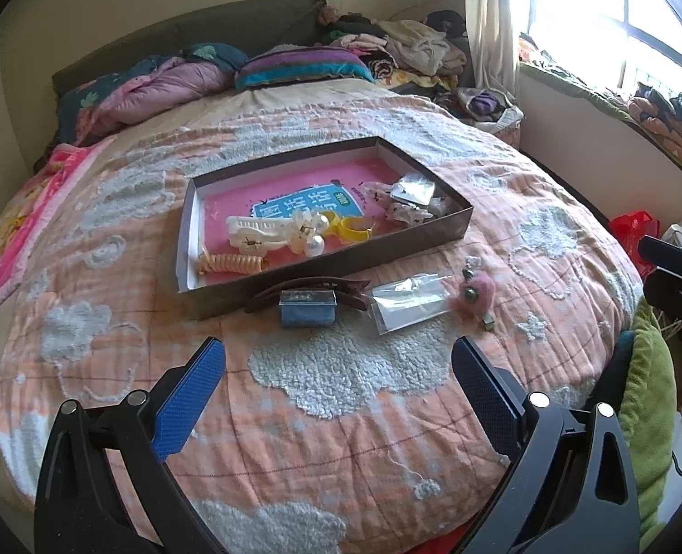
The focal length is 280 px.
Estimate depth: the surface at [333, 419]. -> 18.1 cm
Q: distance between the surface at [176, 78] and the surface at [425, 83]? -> 143.4 cm
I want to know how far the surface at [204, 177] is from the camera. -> 34.9 cm
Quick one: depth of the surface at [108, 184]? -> 44.1 cm
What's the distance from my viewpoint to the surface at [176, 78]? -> 85.3 cm
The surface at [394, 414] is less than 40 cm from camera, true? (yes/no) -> yes
